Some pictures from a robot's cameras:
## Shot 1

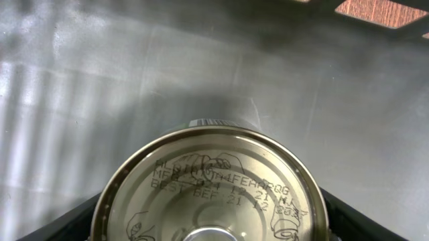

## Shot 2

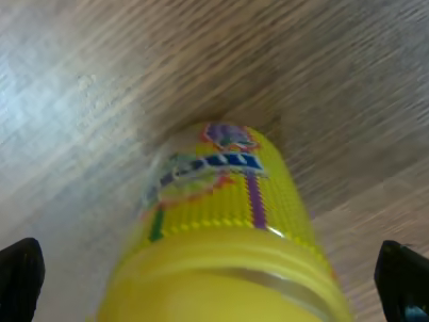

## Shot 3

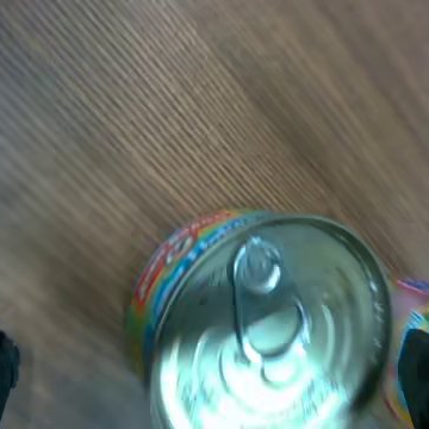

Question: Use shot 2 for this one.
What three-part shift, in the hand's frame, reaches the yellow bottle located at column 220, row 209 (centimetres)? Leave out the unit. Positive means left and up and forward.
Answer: [0, 2, 0]

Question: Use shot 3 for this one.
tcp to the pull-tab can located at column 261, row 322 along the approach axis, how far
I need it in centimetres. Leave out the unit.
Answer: 1

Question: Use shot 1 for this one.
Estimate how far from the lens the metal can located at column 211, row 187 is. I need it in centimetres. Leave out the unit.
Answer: 7

